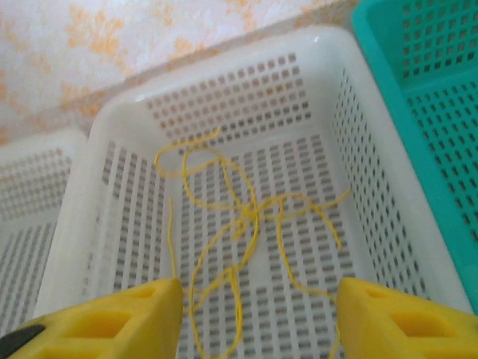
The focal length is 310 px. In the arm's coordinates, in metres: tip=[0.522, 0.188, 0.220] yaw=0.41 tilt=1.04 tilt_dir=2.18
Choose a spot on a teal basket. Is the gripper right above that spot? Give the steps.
Teal basket: at (436, 41)
Spot straight below the gripper: (339, 337)
Error right in the picture ≈ 0.134 m
Error up in the picture ≈ 0.254 m
Picture right, in the arm's axes = (cos(yaw), sin(yaw)) = (cos(0.41), sin(0.41)) = (0.917, 0.399)
Picture up, in the arm's axes = (-sin(yaw), cos(yaw)) = (-0.399, 0.917)
Move = error right × picture right + error up × picture up = 0.134 × (0.917, 0.399) + 0.254 × (-0.399, 0.917) = (0.022, 0.286) m
Target = tip + move = (0.522, 0.188) + (0.022, 0.286) = (0.544, 0.474) m
Distance to move = √(0.022² + 0.286²) = 0.287 m
Lined up (within 0.02 m)? 0.287 ≥ 0.02, so no
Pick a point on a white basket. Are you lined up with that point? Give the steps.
White basket: at (293, 101)
Spot straight below the gripper: (339, 337)
Error right in the picture ≈ -0.012 m
Error up in the picture ≈ 0.220 m
Picture right, in the arm's axes = (cos(yaw), sin(yaw)) = (cos(0.41), sin(0.41)) = (0.917, 0.399)
Picture up, in the arm's axes = (-sin(yaw), cos(yaw)) = (-0.399, 0.917)
Move = error right × picture right + error up × picture up = -0.012 × (0.917, 0.399) + 0.220 × (-0.399, 0.917) = (-0.099, 0.197) m
Target = tip + move = (0.522, 0.188) + (-0.099, 0.197) = (0.423, 0.385) m
Distance to move = √((-0.099)² + 0.197²) = 0.220 m
Lined up (within 0.02 m)? 0.220 ≥ 0.02, so no
